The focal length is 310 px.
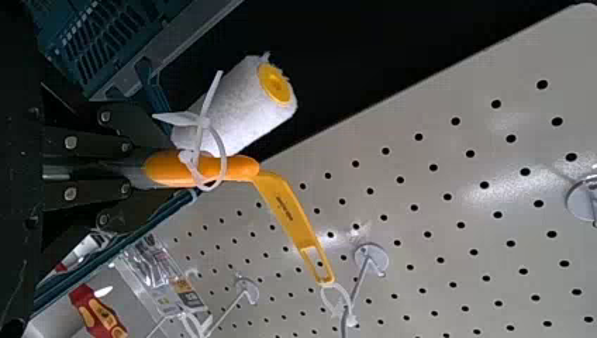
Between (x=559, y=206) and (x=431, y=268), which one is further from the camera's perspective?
(x=431, y=268)

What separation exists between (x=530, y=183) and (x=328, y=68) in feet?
0.615

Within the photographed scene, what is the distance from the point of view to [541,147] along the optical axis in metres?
0.222

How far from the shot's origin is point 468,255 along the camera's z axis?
0.270 meters

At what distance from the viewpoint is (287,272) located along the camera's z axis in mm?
349

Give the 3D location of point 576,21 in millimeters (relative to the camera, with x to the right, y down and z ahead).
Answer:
(176, -93, 192)

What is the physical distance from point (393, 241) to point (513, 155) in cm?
12.3

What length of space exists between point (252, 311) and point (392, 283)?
191mm

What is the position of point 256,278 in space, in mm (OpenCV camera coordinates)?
(-51, 134, 370)

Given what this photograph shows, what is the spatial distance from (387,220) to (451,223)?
0.176 ft

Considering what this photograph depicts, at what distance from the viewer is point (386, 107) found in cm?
24.9

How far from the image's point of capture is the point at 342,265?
319 mm

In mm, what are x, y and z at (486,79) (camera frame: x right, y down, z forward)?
(136, -64, 219)

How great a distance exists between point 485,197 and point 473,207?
0.012 m

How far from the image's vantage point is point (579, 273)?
0.801 feet

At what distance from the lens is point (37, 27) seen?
27.5cm

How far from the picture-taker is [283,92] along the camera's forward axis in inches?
7.04

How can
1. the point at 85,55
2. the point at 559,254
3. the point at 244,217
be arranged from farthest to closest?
the point at 244,217
the point at 85,55
the point at 559,254

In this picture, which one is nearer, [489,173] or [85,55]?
[489,173]

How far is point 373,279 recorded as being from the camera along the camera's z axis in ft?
1.024

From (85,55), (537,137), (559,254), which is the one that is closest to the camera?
(537,137)

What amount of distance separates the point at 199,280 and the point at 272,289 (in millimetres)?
111

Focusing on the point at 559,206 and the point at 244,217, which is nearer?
the point at 559,206
